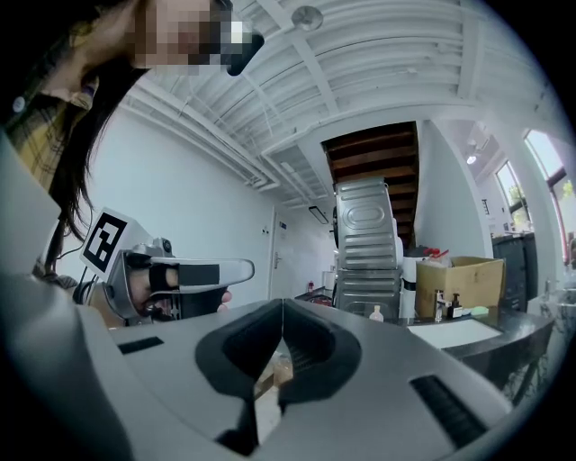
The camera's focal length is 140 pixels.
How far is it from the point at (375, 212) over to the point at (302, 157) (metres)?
1.53
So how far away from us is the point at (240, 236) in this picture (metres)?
2.02
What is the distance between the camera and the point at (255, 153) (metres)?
1.84
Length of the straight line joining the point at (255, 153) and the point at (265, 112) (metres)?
0.66
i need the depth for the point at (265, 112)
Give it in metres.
1.25
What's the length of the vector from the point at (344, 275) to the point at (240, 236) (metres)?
1.56
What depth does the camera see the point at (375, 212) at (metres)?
1.03
